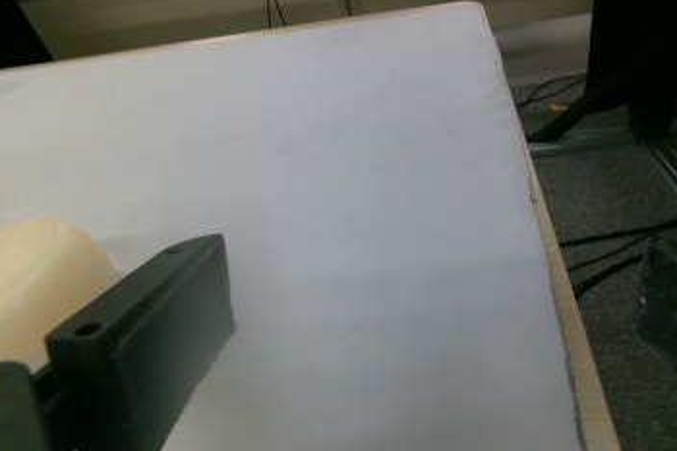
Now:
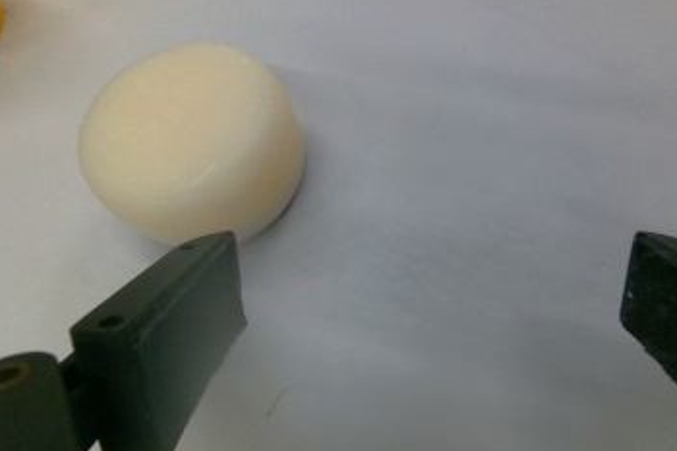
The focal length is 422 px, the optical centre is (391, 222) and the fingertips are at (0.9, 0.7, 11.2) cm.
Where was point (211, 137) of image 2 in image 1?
[5, 276]
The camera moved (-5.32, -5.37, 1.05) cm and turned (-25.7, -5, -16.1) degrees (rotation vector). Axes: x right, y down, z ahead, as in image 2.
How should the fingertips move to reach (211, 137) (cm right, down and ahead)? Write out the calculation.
Match in image 1: (5, 276)
Lens distortion: small
With the camera's turn undone = (5, 276) rotated by (25.7, 5, 16.1) degrees = (60, -24)
Parallax in y = -24 - 137 = -161 px
Pixels from centre = -24 - 222 = -246 px
Depth = (focal length × move down - pixels from centre × move ahead) / parallax = (422 × (-5.37) - (-246) × 1.05) / (-161) = (-2266.14 - (-258.3)) / (-161) = -2007.84 / (-161) = 12.5 cm
Right of the camera = (x - centre x) × depth / focal length = (211 - 391) × 12.5 / 422 = -5.3 cm
Down from the camera = (y - centre y) × depth / focal length = (137 - 222) × 12.5 / 422 = -2.5 cm
Offset = (right, down, depth) - fingertips = (-5.3, -2.5, 12.5) - (0.9, 0.7, 11.2) = (-6.2, -3.2, 1.3) cm
Between the fingers? no
